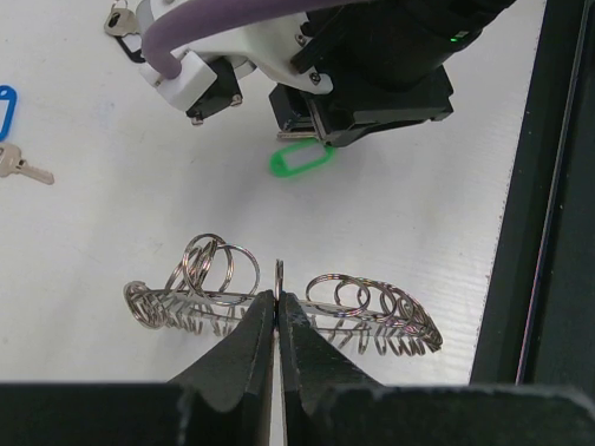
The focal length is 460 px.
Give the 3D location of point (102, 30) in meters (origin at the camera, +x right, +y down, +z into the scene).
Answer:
(-0.155, -0.152, 0.367)

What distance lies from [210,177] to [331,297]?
4.77 inches

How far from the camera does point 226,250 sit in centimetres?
31.1

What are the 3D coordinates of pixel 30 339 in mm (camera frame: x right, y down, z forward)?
(-180, 78, 300)

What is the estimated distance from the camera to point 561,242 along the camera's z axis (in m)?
0.327

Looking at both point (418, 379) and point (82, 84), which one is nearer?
point (418, 379)

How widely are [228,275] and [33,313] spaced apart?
136 millimetres

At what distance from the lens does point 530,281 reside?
0.323 m

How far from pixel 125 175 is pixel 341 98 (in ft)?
0.629

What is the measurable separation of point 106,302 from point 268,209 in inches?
5.05

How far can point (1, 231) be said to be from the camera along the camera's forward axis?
0.320 meters

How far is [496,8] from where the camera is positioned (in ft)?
0.593

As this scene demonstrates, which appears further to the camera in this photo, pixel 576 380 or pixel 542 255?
pixel 542 255

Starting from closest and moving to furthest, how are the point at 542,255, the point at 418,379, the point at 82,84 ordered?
the point at 418,379 < the point at 542,255 < the point at 82,84

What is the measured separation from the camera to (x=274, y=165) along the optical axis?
338mm

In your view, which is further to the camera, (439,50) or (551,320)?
(551,320)

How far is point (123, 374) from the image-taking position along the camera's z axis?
0.295m

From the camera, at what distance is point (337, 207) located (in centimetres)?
33.1

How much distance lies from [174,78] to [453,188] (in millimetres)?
228

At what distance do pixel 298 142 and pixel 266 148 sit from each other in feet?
0.078

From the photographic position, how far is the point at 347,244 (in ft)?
1.061

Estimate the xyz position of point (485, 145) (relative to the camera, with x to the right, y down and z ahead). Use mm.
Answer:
(138, -56, 347)

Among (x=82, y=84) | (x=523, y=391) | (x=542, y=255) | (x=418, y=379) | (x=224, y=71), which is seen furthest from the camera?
(x=82, y=84)
